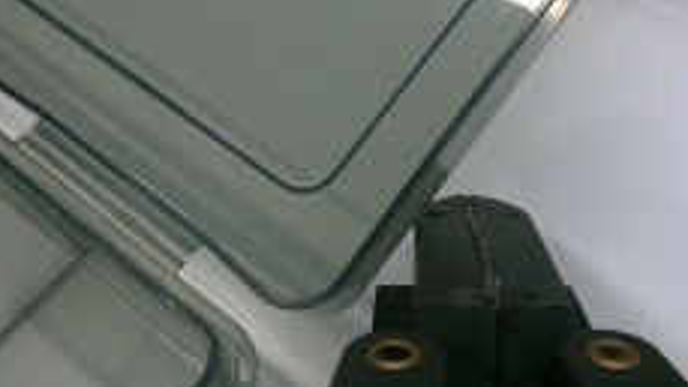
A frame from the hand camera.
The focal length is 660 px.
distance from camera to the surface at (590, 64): 136 millimetres
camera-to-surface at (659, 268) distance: 114 millimetres
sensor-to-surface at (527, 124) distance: 131 millimetres
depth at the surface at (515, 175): 125 millimetres
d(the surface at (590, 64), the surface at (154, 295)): 99 millimetres
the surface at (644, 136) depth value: 127 millimetres
